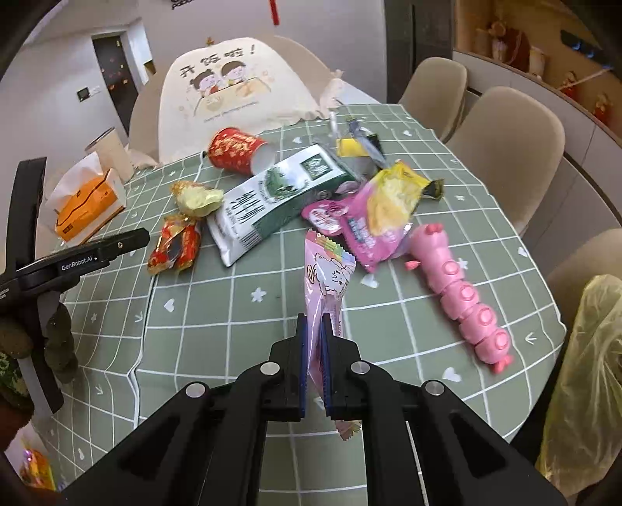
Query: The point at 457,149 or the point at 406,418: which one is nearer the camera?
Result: The point at 406,418
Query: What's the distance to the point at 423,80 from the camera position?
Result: About 88.5 cm
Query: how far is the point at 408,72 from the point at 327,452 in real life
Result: About 190.0 cm
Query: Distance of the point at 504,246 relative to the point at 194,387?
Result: About 30.3 cm
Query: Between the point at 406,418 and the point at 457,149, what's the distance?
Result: About 99.3 cm
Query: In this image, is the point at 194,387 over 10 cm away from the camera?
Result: No
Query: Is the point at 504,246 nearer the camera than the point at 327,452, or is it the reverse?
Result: The point at 327,452
